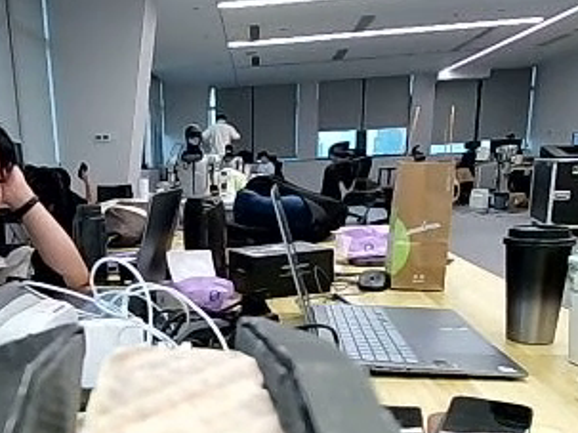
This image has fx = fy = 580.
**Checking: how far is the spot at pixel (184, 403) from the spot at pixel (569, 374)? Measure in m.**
~0.821 m.

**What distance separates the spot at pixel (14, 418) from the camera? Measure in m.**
~0.061 m.

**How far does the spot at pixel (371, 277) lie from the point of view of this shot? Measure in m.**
~1.330 m.

